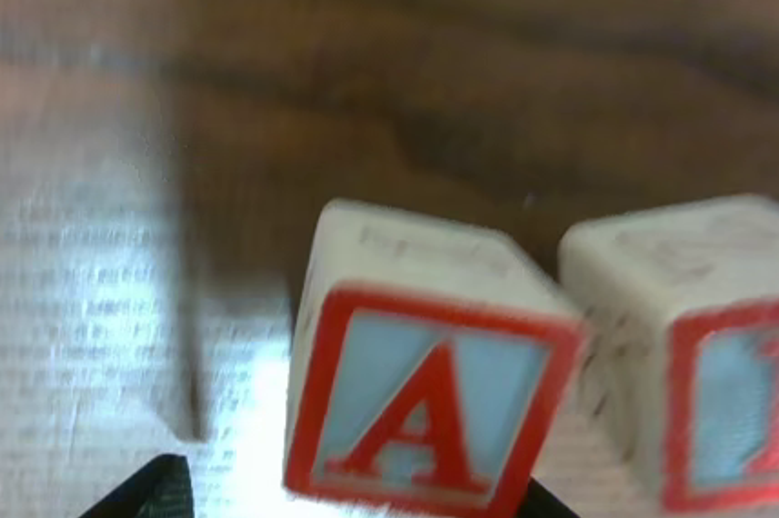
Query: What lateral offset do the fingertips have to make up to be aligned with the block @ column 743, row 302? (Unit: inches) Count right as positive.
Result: 2
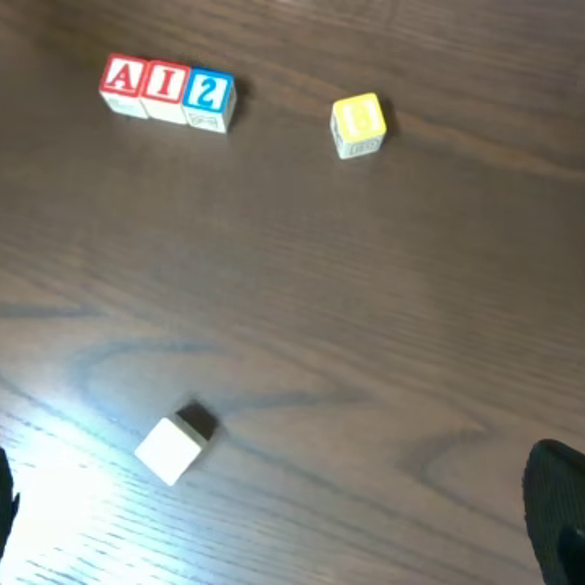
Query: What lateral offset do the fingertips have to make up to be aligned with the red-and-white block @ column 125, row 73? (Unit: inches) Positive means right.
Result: -4
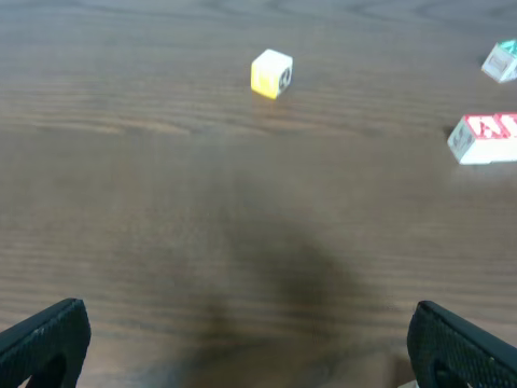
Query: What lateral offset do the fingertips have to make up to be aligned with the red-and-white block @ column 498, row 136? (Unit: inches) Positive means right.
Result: 8
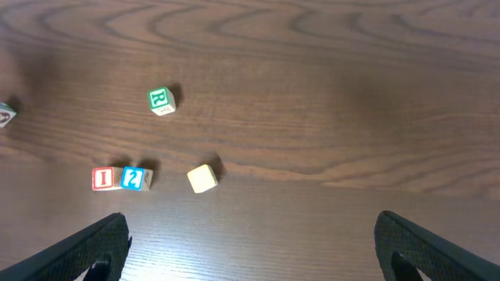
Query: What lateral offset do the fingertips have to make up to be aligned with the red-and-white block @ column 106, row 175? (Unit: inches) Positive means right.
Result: -8
